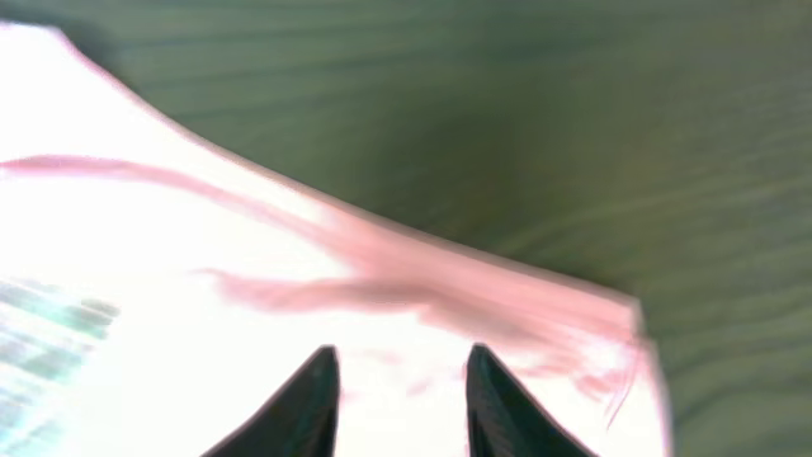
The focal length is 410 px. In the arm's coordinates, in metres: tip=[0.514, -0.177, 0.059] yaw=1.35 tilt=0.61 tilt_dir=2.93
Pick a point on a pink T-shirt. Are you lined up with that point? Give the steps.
Pink T-shirt: pixel (235, 271)
Going straight down, the gripper lands at: (403, 349)
Offset right in the picture ≈ -0.066 m
Offset up in the picture ≈ 0.029 m
Picture right, in the arm's axes = (cos(yaw), sin(yaw)) = (cos(1.35), sin(1.35)) = (0.219, 0.976)
Picture up, in the arm's axes = (-sin(yaw), cos(yaw)) = (-0.976, 0.219)
Move = offset right × picture right + offset up × picture up = -0.066 × (0.219, 0.976) + 0.029 × (-0.976, 0.219) = (-0.043, -0.058) m
Target = tip + move = (0.514, -0.177) + (-0.043, -0.058) = (0.471, -0.235) m
Length of the move = √((-0.043)² + (-0.058)²) = 0.072 m
Lined up (within 0.02 m)? 0.072 ≥ 0.02, so no
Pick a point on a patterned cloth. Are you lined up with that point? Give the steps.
Patterned cloth: pixel (55, 323)
Going straight down, the gripper lands at: (403, 349)
Offset right in the picture ≈ -0.140 m
Offset up in the picture ≈ 0.008 m
Picture right, in the arm's axes = (cos(yaw), sin(yaw)) = (cos(1.35), sin(1.35)) = (0.219, 0.976)
Picture up, in the arm's axes = (-sin(yaw), cos(yaw)) = (-0.976, 0.219)
Move = offset right × picture right + offset up × picture up = -0.140 × (0.219, 0.976) + 0.008 × (-0.976, 0.219) = (-0.038, -0.135) m
Target = tip + move = (0.514, -0.177) + (-0.038, -0.135) = (0.476, -0.312) m
Length of the move = √((-0.038)² + (-0.135)²) = 0.140 m
Lined up (within 0.02 m)? 0.140 ≥ 0.02, so no
